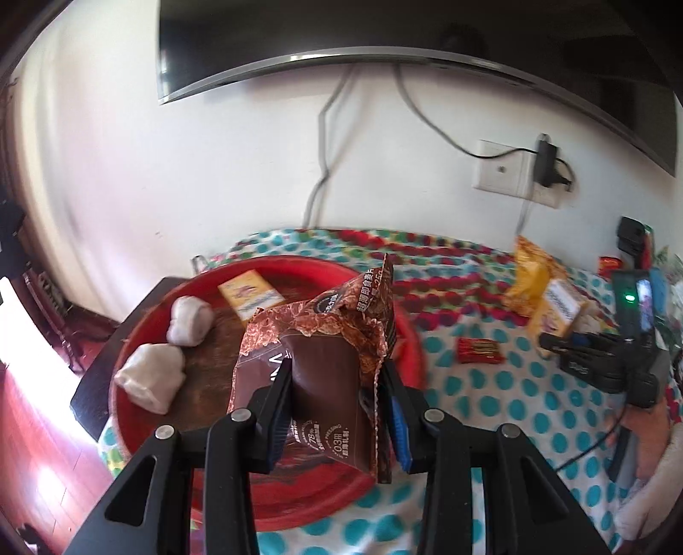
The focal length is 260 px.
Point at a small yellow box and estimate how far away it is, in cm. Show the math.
Pixel: (249, 294)
Edge pixels: (230, 306), (269, 283)
Size in the image = √((269 − 230)² + (306 − 283)²) = 45 px
Actual size ≈ 5.6 cm
Distance = focal length × actual size ÷ size in the image = 260 × 5.6 ÷ 45 = 32.4 cm
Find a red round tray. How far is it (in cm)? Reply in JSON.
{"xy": [141, 435], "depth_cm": 17.8}
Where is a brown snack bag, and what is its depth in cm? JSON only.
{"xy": [324, 354], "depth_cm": 10.2}
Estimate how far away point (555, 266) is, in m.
0.302
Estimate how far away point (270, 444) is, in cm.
6.9
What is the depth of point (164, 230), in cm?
56.8
